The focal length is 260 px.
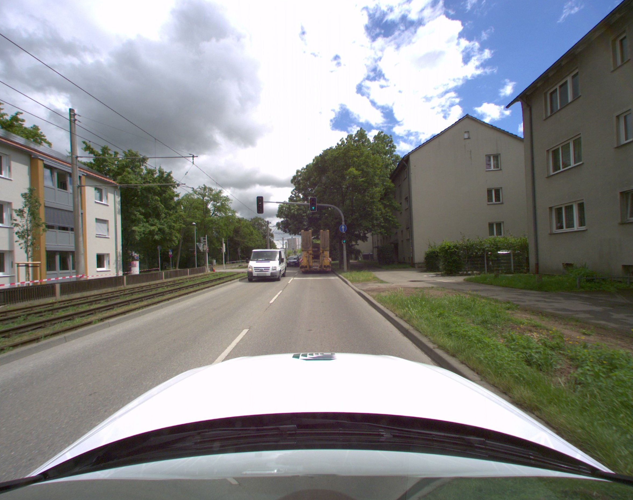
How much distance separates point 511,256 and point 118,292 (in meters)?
22.1

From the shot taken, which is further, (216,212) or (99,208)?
(216,212)

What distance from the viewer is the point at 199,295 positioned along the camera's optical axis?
10183 millimetres

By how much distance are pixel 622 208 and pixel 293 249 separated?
234 ft

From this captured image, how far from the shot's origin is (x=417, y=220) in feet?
72.7

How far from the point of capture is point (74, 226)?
17.3m

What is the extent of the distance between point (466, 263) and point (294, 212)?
17.1 meters

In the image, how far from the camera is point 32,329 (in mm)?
6308

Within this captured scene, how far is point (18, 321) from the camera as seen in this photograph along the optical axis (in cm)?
735

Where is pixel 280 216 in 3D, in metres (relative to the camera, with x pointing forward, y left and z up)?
(30.50, 4.22, 3.86)

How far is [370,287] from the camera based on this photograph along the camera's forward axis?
36.9ft

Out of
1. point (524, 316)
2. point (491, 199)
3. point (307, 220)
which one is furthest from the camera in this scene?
point (307, 220)

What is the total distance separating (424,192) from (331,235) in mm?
8552

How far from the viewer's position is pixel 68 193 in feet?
56.2

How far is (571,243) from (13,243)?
90.8 feet

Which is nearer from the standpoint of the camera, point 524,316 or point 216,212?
point 524,316

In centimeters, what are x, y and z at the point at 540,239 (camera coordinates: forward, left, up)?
(1290, -1081, 51)

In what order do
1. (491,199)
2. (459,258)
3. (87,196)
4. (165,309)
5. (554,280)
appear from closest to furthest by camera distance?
(165,309) < (554,280) < (459,258) < (87,196) < (491,199)

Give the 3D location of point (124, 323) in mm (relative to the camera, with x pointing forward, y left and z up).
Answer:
(6019, 4519, -1722)

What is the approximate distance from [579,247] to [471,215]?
11427 millimetres

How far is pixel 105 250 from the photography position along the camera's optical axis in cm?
2044

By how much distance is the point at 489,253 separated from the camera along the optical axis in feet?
51.4
